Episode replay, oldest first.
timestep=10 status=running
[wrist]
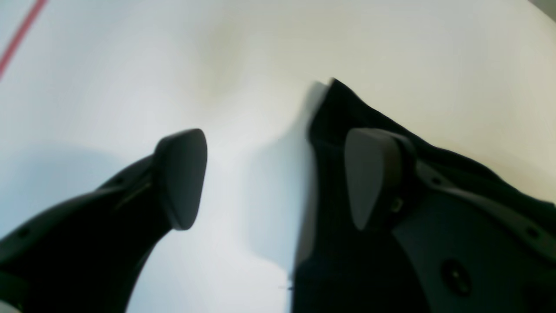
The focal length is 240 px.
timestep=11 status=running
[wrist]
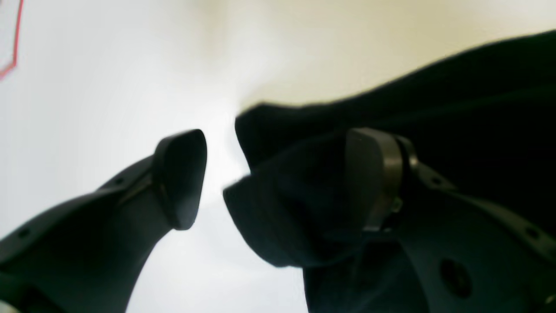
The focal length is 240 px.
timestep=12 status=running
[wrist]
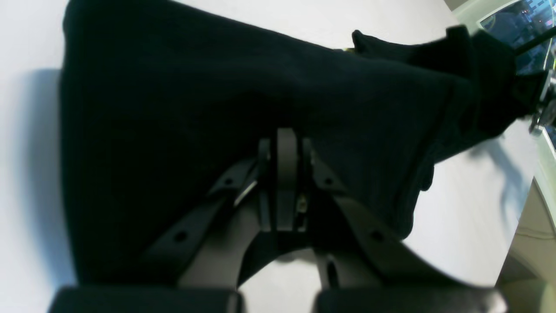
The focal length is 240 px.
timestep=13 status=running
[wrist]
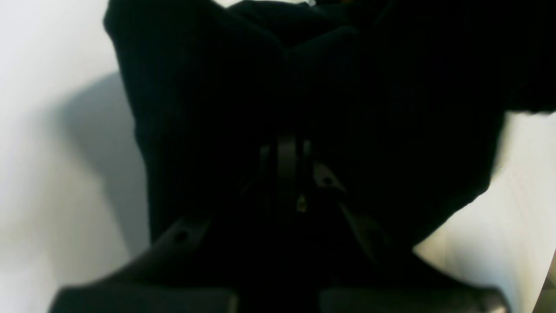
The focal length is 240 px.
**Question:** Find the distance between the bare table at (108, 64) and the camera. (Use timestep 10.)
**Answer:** That's 0.191 metres.

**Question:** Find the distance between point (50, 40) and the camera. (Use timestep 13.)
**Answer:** Roughly 0.092 metres from the viewpoint.

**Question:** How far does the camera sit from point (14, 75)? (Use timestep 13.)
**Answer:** About 0.086 metres.

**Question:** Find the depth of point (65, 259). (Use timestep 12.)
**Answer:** The camera is 0.100 metres from point (65, 259).

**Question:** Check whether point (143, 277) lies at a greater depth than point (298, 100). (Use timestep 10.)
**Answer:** no

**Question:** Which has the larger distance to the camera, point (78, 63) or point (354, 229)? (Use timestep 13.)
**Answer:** Point (78, 63), I'd say.

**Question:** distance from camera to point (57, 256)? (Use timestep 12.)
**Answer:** It's 0.099 metres away.

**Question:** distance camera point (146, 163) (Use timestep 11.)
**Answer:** Estimated at 0.082 metres.

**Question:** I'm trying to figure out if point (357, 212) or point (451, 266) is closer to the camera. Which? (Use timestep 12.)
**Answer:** Point (357, 212) is in front.

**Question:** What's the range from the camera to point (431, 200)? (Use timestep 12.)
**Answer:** About 0.223 metres.

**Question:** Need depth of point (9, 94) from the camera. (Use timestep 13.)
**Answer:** About 0.085 metres from the camera.

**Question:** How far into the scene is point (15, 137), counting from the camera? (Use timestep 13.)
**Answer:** I'd estimate 0.083 metres.

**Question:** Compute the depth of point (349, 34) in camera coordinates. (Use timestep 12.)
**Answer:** Somewhere near 0.254 metres.

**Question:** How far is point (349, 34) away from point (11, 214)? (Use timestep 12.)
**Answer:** Best guess: 0.290 metres.

